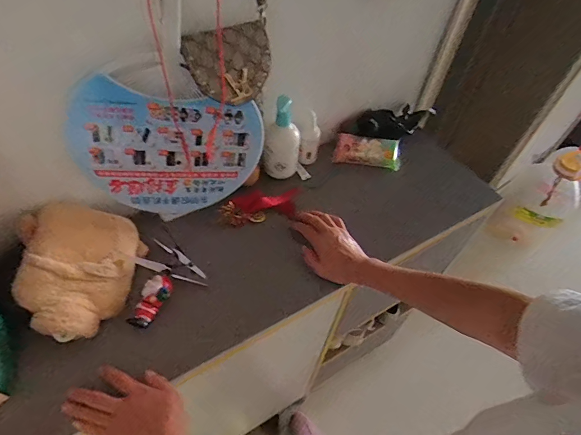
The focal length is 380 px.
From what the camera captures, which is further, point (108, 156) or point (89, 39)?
point (108, 156)

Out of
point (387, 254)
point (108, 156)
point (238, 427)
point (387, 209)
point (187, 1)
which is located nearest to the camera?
point (187, 1)

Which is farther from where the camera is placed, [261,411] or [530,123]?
[530,123]

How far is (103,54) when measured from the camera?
49.2cm

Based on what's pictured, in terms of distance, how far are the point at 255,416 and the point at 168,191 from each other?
1.018 m

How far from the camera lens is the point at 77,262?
551 millimetres

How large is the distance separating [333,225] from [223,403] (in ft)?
3.113

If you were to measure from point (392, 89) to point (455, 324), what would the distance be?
36.54 inches

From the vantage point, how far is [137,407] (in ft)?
1.538

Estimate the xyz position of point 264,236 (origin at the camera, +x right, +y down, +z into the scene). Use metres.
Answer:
(-0.050, 0.036, 0.735)

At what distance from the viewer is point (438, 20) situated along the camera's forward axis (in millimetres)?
820

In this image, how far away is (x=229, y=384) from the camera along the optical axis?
131.2cm

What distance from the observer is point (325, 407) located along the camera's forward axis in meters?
1.334

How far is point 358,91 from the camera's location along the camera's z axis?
1349mm

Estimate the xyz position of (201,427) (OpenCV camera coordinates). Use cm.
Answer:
(-30.1, 70.8, 128.2)

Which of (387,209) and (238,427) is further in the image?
(238,427)

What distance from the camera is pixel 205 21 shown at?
467mm

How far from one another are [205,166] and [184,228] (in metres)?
0.179

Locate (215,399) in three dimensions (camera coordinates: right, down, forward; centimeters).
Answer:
(-25.6, 62.4, 130.2)

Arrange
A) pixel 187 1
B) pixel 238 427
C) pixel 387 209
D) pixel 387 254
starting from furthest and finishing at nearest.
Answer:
pixel 238 427 > pixel 387 254 > pixel 387 209 > pixel 187 1

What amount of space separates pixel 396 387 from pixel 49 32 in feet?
4.176

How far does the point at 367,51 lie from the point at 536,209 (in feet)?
3.638

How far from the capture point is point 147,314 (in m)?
0.555
